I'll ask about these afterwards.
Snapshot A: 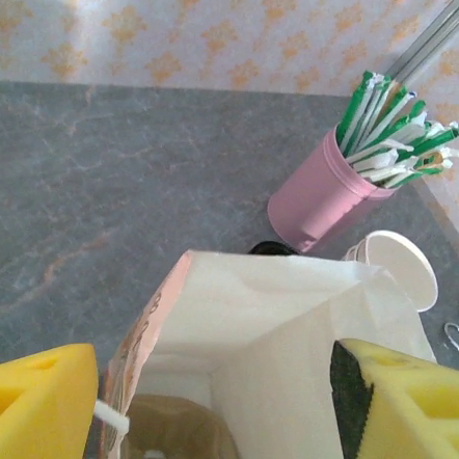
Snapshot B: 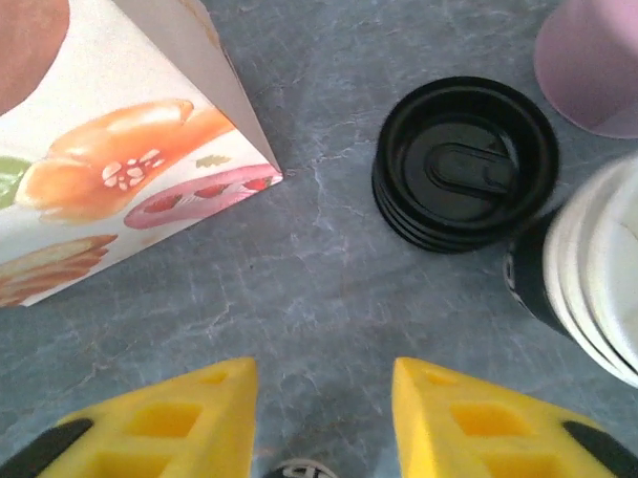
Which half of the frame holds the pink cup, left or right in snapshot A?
Right.
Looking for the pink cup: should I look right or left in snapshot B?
Right.
